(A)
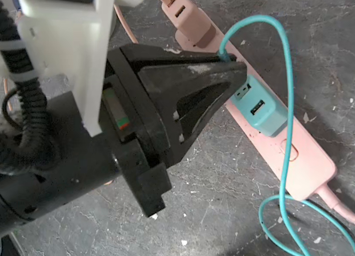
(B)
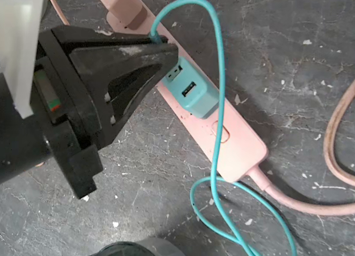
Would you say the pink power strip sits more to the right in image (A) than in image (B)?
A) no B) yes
B
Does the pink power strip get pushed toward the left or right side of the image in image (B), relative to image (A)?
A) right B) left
B
